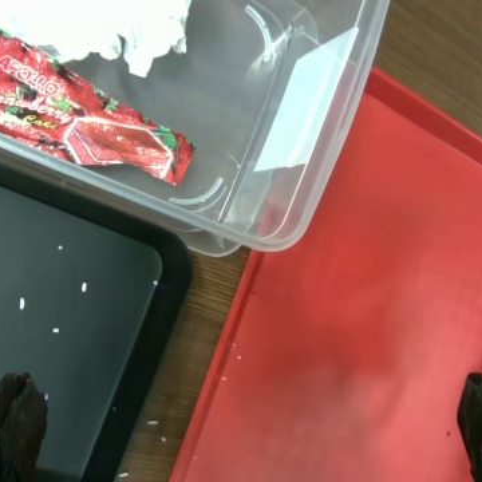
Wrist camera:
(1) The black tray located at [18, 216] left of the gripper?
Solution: Yes
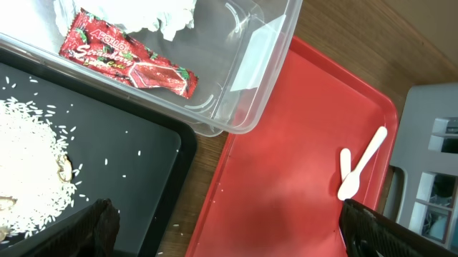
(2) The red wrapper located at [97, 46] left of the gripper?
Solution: Yes
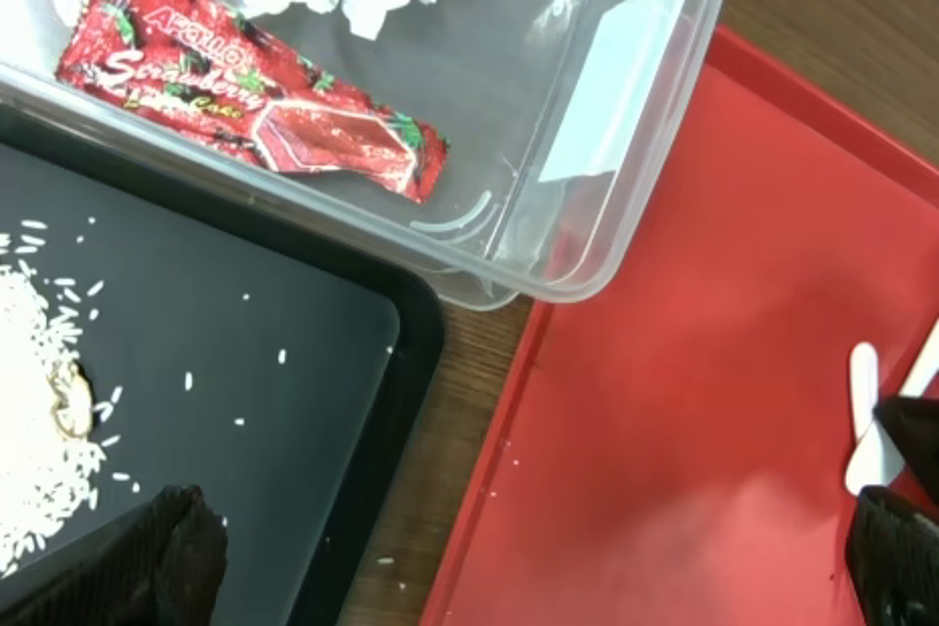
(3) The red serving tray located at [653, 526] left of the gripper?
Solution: No
